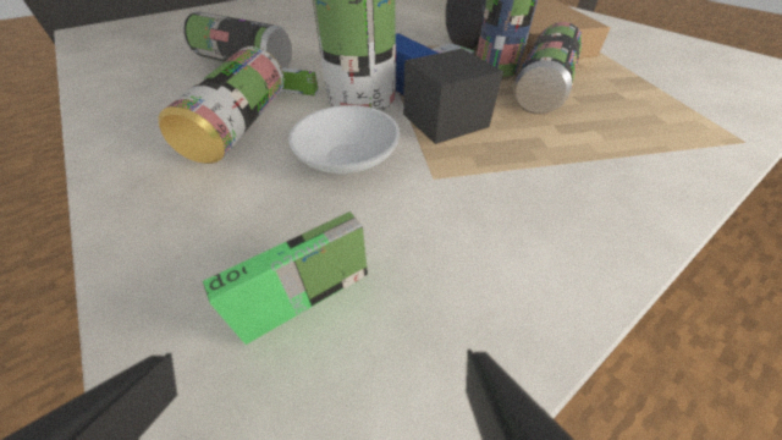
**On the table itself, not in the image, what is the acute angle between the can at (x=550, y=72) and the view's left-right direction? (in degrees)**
64°.

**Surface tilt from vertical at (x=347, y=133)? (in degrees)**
58°.

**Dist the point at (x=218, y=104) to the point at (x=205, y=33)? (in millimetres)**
205 millimeters.

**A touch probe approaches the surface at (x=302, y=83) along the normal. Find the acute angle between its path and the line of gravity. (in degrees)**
90°.

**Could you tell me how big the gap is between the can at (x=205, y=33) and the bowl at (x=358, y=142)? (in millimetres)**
144 millimeters.

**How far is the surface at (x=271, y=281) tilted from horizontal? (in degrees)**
90°.

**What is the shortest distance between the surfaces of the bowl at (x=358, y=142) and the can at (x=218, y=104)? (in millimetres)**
48 millimeters.

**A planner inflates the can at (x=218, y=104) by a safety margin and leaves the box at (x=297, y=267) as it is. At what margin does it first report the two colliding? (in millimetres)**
147 millimeters.

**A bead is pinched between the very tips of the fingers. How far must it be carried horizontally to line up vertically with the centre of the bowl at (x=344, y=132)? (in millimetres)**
207 millimeters.

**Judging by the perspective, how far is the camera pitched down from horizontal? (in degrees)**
47°.

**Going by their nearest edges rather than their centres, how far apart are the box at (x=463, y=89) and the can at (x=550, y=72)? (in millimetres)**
41 millimeters.

